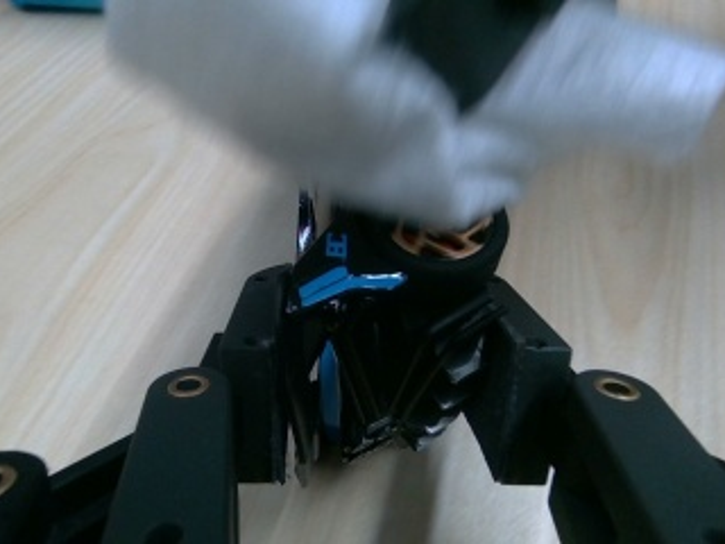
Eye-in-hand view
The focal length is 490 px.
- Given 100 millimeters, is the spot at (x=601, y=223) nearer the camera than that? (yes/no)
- no
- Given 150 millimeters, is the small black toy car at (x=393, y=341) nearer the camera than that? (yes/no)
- yes
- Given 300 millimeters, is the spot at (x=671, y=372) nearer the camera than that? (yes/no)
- yes
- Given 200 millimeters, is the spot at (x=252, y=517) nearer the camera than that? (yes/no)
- yes
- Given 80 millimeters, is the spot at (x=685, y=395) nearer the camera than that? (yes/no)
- no
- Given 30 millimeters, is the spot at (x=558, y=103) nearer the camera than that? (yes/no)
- no
